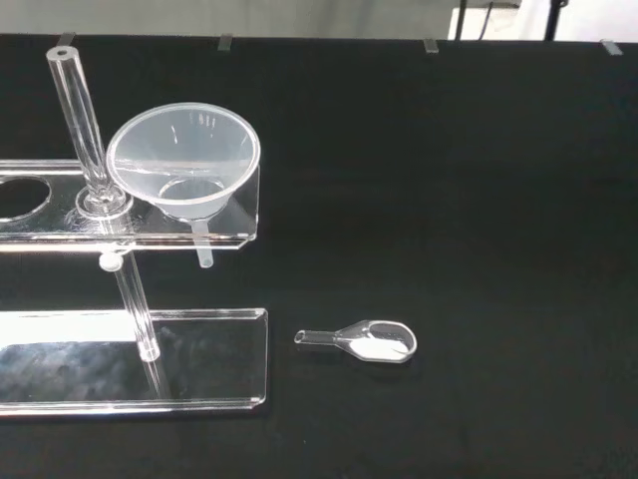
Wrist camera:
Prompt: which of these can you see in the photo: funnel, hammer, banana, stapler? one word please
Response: funnel

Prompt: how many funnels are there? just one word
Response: one

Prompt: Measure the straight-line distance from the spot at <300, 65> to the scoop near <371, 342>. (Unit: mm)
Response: 500

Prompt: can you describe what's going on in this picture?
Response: a clear plastic stand sits on a black surface, with a translucent funnel resting in its top shelf. a small clear object shaped like a scoop lies on the surface to the right of the stand. the black covering is held along its far edge with bits of grey tape.

